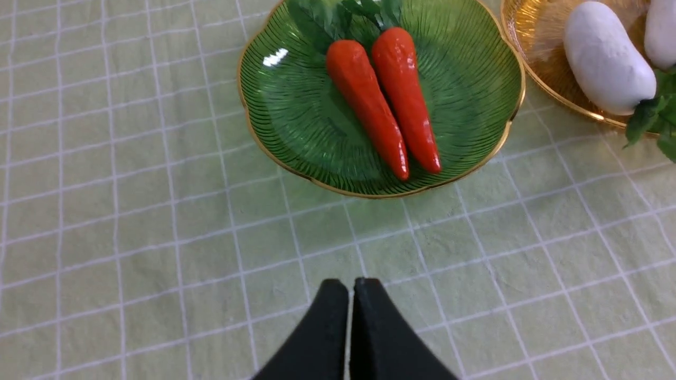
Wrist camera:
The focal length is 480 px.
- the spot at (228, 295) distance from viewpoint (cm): 37.3
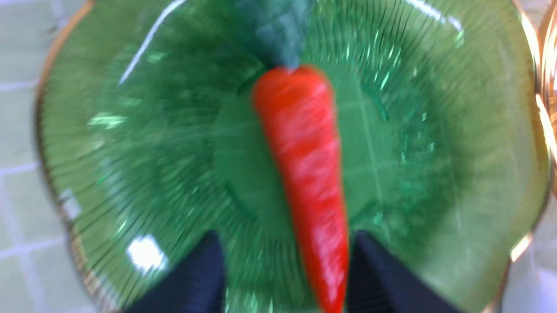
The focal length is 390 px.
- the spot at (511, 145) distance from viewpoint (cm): 22.3
